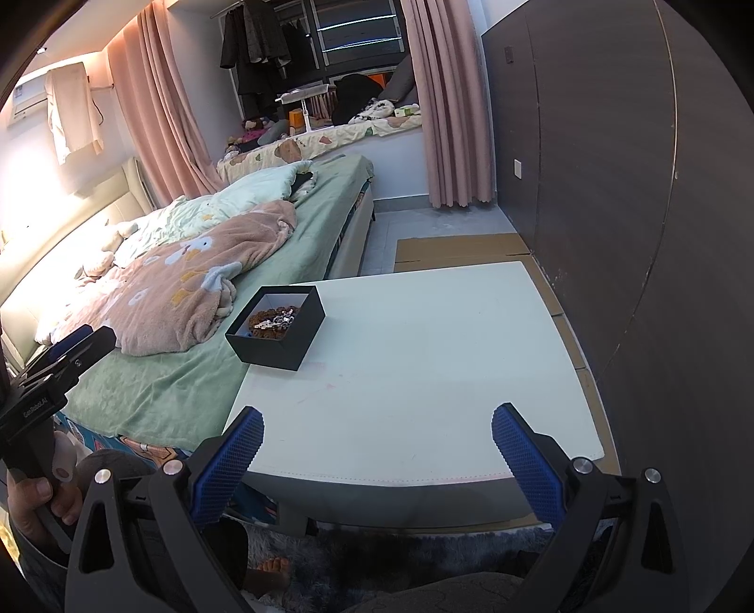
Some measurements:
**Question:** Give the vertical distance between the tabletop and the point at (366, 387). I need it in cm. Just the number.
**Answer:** 0.0

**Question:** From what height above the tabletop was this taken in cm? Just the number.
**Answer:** 28.3

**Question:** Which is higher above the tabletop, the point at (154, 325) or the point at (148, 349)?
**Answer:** point at (154, 325)

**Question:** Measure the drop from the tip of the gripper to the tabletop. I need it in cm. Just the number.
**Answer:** 17.2

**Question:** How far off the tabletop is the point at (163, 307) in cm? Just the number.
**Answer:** 8.4

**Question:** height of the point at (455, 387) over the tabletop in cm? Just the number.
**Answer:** 0.0

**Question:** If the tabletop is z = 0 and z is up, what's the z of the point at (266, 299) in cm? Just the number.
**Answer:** 4.5

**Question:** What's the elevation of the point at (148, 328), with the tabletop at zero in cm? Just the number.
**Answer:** 6.7

